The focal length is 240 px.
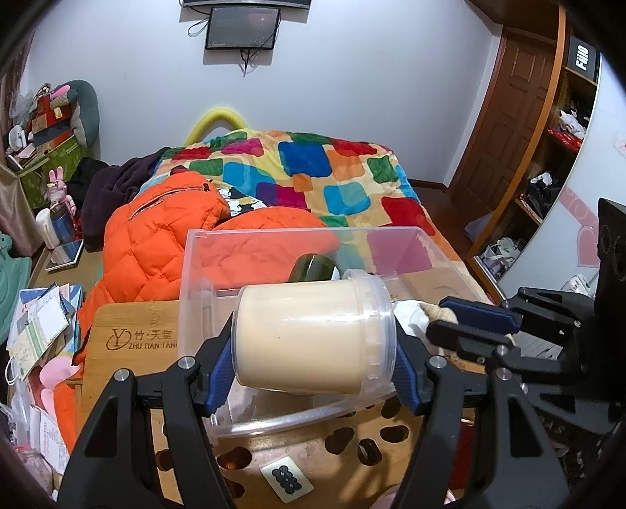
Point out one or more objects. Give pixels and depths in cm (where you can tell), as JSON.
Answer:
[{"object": "cream-filled clear plastic jar", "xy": [313, 337]}, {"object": "orange jacket", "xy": [157, 235], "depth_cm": 27.2}, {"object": "clear plastic bin", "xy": [274, 243]}, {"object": "colourful quilt", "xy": [321, 172], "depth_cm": 71.0}, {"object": "dark green bottle", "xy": [313, 268], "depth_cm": 18.5}, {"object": "mahjong tile", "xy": [288, 478]}]

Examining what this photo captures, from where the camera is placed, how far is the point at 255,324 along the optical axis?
89 millimetres

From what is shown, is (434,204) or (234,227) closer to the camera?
(234,227)

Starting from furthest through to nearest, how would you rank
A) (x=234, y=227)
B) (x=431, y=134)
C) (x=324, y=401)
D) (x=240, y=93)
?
(x=431, y=134) → (x=240, y=93) → (x=234, y=227) → (x=324, y=401)

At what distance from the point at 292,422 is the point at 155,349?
15.4 centimetres

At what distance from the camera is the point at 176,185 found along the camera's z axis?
34.3 cm

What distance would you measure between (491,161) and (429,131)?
64.2 cm

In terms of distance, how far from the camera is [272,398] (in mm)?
168

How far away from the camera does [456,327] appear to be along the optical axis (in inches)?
4.50

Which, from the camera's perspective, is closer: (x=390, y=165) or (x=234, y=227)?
(x=234, y=227)

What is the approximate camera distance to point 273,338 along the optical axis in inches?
3.43

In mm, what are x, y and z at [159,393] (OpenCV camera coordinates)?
(-52, 47, 58)

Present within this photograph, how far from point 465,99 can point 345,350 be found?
8.052 feet

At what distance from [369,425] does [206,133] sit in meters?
1.65

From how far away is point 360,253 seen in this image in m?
0.27

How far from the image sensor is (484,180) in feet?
5.59

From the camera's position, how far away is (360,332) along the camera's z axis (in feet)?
0.28

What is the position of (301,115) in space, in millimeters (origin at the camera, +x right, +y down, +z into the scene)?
(-80, -927, 1432)
